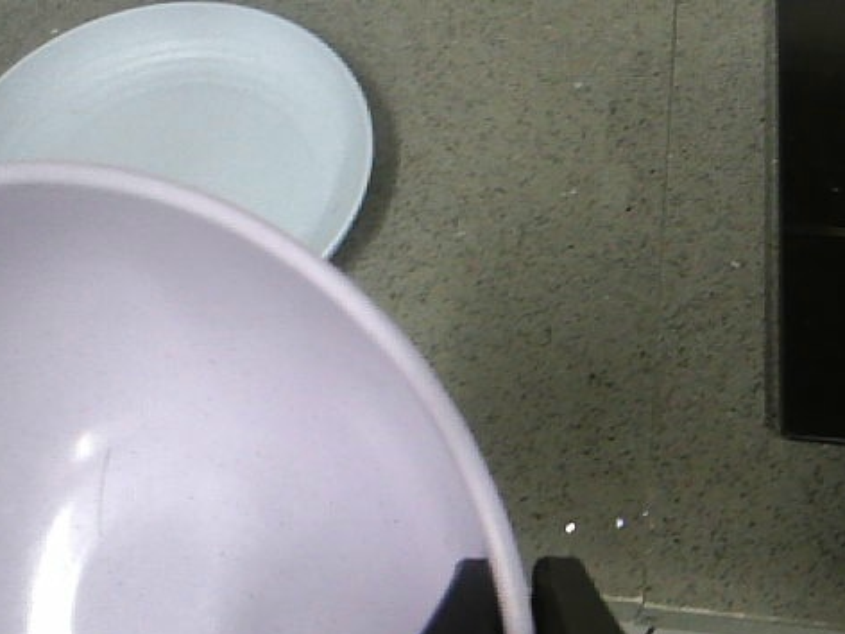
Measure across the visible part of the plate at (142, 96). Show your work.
Actual size ≈ 20.8 cm
Edges: (13, 66), (372, 152)
Size in the image = √((372 - 13)² + (152 - 66)²) = 369 px
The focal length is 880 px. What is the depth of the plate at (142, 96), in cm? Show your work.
Distance = focal length × actual size / size in the image = 880 × 20.8 / 369 = 49.6 cm
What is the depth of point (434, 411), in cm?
11.7
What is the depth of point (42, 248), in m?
0.13
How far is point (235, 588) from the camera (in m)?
0.15
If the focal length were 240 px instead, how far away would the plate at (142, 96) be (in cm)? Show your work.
Distance = focal length × actual size / size in the image = 240 × 20.8 / 369 = 13.5 cm
